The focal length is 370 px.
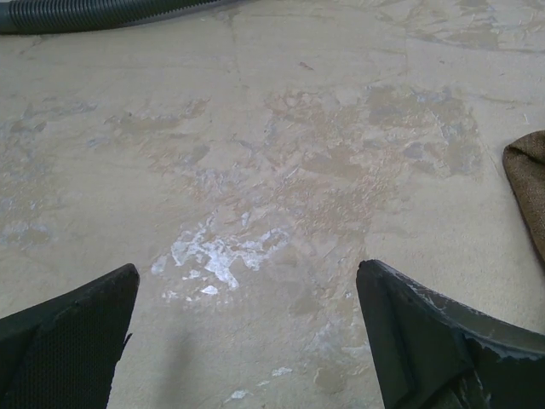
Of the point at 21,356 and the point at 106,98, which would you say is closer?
the point at 21,356

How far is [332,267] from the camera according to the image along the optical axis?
196 mm

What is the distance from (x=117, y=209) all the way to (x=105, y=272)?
0.131ft

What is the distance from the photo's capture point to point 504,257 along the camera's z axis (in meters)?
0.197

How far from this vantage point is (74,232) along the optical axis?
0.212 m

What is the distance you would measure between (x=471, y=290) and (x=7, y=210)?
27.0 cm

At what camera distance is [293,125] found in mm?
250

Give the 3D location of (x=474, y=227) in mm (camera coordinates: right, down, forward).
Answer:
(115, 13, 206)

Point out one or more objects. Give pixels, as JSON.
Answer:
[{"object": "black ribbed hose", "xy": [76, 13]}]

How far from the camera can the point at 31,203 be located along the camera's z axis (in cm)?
22.3

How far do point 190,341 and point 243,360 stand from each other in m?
0.028

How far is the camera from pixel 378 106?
0.843ft

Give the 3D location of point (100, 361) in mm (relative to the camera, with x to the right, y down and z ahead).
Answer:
(-54, 49, 113)

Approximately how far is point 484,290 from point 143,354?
0.574 feet

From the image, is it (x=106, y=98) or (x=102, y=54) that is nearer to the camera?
(x=106, y=98)

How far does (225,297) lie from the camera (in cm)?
19.0

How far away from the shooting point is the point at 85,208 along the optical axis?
220mm

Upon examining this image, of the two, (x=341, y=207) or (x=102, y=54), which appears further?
(x=102, y=54)
